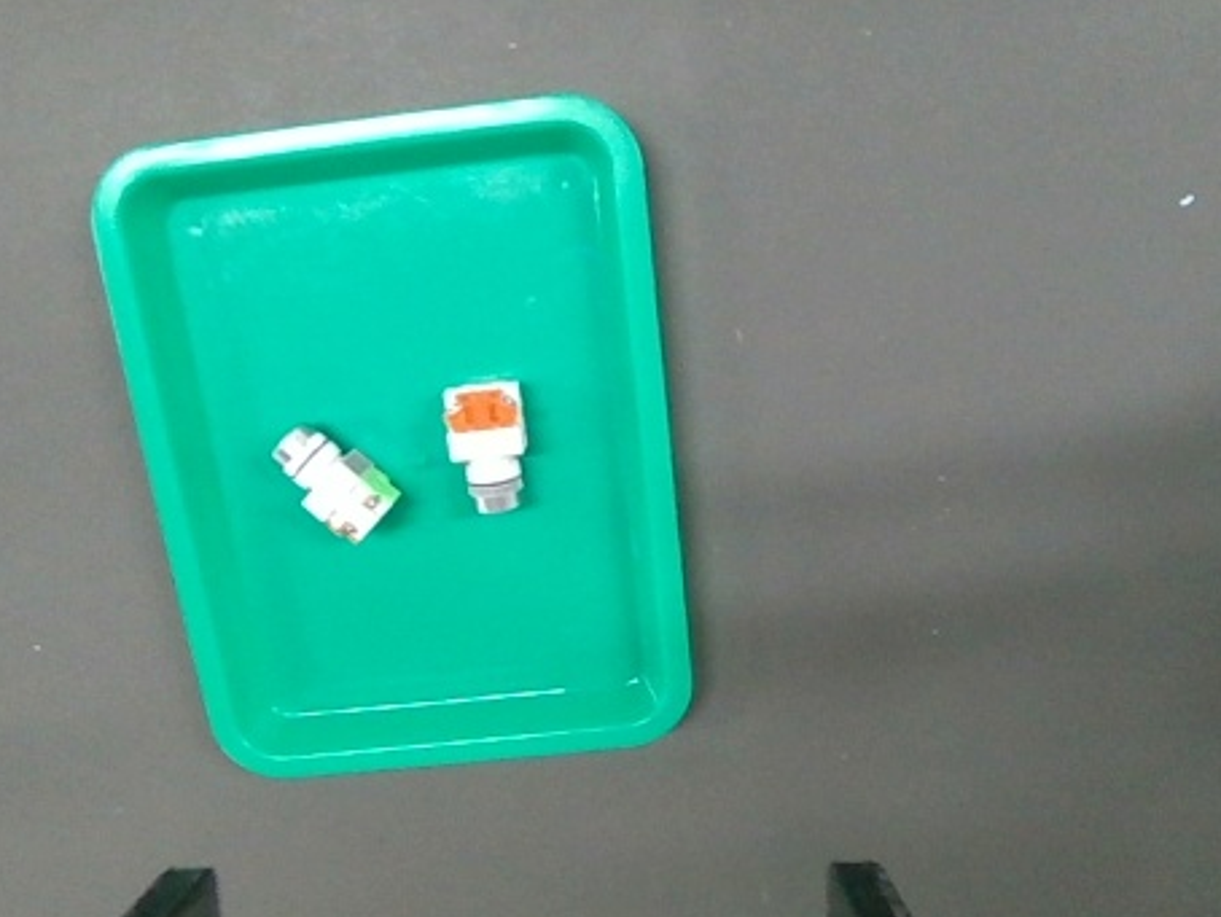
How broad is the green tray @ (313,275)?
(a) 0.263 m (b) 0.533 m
(a)
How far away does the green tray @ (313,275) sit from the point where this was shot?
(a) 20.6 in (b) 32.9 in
(a)
